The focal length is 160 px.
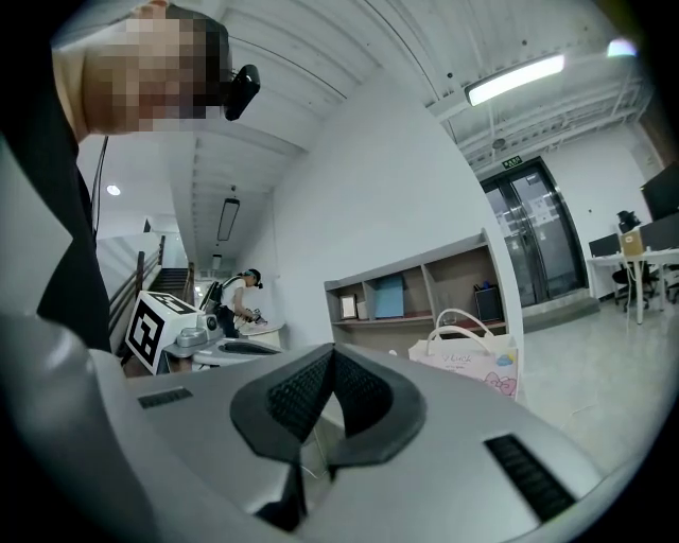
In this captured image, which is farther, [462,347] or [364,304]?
[364,304]

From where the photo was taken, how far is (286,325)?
171.8cm

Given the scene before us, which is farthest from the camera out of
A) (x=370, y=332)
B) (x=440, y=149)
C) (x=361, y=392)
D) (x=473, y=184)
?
(x=370, y=332)

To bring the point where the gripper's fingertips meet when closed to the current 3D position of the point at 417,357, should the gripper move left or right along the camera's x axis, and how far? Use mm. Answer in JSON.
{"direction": "right", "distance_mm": 278}

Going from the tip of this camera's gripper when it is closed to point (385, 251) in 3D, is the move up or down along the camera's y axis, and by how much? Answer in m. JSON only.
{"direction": "up", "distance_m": 0.140}

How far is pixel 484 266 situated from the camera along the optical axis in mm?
513

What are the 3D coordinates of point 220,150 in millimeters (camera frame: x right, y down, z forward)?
(-1294, -1276, 1253)

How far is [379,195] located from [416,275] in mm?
503

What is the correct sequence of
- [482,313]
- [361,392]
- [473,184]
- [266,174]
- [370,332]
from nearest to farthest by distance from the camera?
1. [361,392]
2. [482,313]
3. [473,184]
4. [370,332]
5. [266,174]

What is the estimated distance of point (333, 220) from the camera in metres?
1.17

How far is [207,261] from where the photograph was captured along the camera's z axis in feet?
12.84

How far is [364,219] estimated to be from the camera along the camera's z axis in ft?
3.15

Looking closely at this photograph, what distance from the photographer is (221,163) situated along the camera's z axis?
142.1cm

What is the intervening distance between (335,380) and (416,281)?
2.424 feet

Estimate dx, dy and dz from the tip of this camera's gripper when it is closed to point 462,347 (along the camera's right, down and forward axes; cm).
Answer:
(37.7, 18.8, 27.7)

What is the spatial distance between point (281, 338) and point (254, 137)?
7.610 ft

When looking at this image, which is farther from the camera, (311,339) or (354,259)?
(311,339)

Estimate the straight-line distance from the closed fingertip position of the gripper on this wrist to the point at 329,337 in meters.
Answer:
1.20

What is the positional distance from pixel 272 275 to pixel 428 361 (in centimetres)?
198.5

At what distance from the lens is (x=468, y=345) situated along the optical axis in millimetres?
375

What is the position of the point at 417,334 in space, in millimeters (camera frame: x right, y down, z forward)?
(390, 336, 720)

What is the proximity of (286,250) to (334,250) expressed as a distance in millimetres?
781

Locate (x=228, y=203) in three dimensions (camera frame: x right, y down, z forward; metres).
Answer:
(-1.354, -0.789, 1.645)

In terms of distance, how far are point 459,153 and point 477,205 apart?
0.27 meters

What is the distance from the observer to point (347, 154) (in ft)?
3.48

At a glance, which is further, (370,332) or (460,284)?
(370,332)

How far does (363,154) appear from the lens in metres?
0.95
